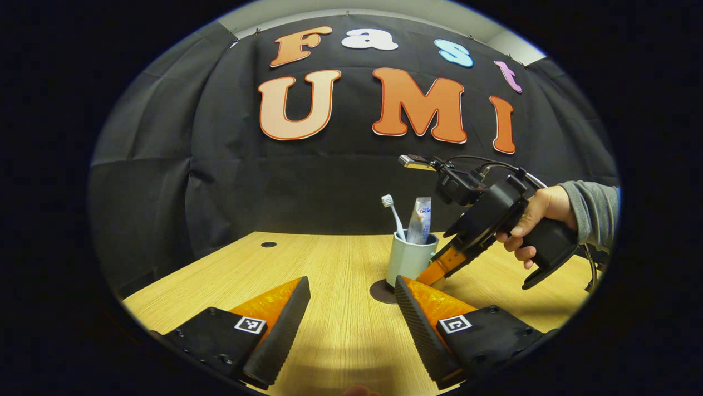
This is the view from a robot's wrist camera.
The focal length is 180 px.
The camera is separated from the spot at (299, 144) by 0.58 m.
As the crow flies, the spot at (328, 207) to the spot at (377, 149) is 0.30 m.
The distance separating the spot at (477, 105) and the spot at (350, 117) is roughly 0.57 m.
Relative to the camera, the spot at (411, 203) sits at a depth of 0.66 m.
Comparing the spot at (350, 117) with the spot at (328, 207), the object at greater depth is the spot at (328, 207).
